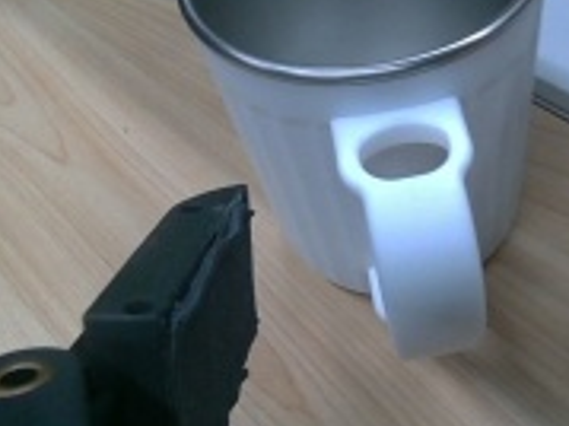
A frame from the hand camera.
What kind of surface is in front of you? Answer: Light wood-grain surface
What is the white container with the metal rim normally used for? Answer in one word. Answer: Drinking
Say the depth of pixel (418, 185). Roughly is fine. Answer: 13 centimeters
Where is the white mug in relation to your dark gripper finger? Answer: The white mug is to the right of the dark gripper finger.
